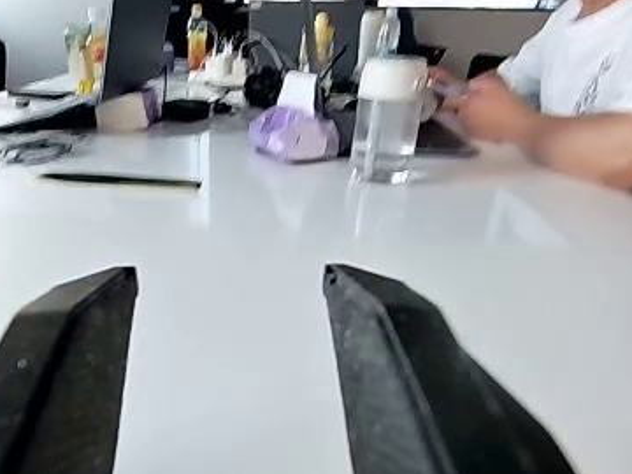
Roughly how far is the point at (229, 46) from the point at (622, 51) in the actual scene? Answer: The point at (229, 46) and the point at (622, 51) sit about 35.8in from each other.
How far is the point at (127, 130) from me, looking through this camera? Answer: Measured from the camera, the point at (127, 130) is 36.1in away.
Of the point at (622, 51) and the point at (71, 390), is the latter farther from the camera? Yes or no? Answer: No
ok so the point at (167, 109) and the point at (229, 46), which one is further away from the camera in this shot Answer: Between the point at (167, 109) and the point at (229, 46), the more distant from the lens is the point at (229, 46).
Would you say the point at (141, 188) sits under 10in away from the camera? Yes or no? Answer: No
